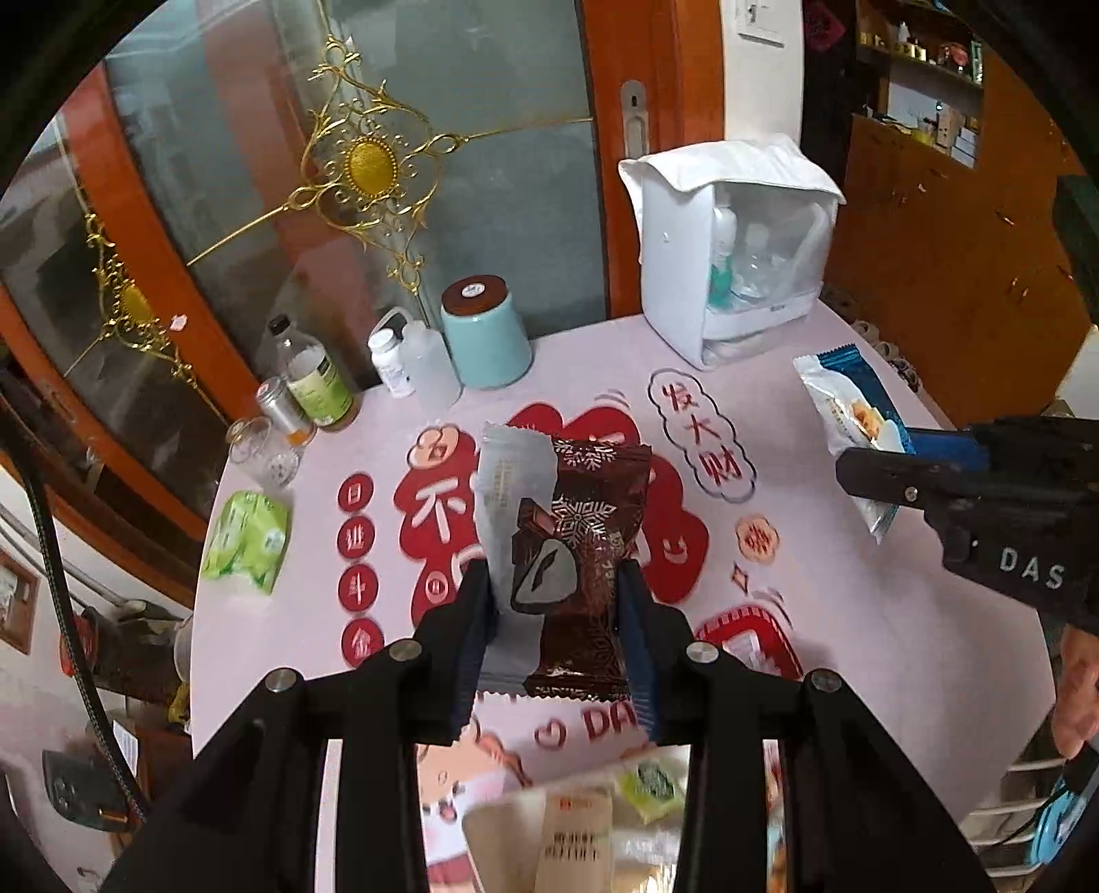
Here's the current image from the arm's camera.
Looking at the teal canister at pixel [490, 348], how wide is it (m)?
=> roughly 0.097 m
Who's farther from the camera here, the blue packet at pixel [856, 411] or the green tissue pack at pixel [249, 528]?
=> The green tissue pack, I'd say.
